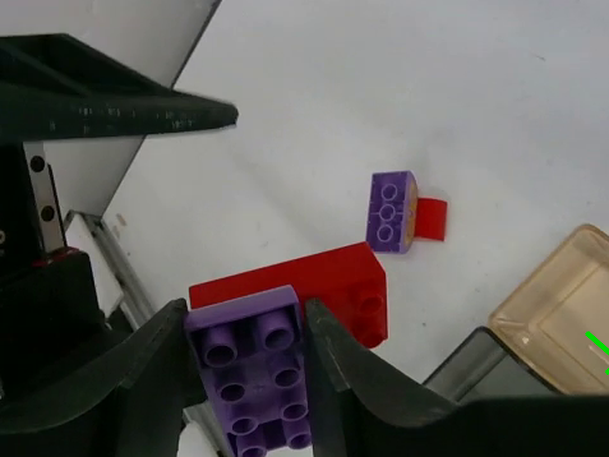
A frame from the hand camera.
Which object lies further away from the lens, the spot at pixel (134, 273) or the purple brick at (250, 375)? the spot at pixel (134, 273)
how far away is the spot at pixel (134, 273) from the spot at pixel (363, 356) 0.59 m
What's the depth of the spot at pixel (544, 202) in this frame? 0.36 m
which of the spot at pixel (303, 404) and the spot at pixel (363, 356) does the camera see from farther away the spot at pixel (303, 404)
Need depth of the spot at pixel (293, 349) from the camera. 0.14 m
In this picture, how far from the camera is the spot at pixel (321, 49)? 0.51 m
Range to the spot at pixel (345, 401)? 0.07 m
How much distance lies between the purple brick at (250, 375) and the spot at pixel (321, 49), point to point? 0.43 m
